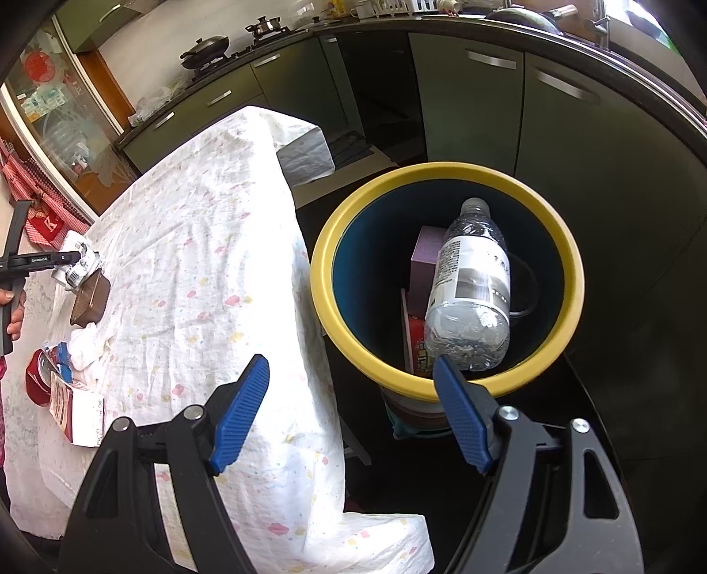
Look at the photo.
How far is the spot at <196, 268> to the spot at <156, 138>? (in mm) No need to be exact.
Answer: roughly 1558mm
Can you estimate how far the spot at <291, 390> is from the spot at <497, 189>? (in mm) No need to be exact.
Answer: ~264mm
Tell me the depth offset from the spot at <155, 282> to the spot at <366, 76>. (in mm) No need to be exact.
Answer: My estimate is 675mm.
What's the range from the camera to the spot at <435, 114>? (in mm) No need to be exact.
Answer: Roughly 674mm from the viewpoint.
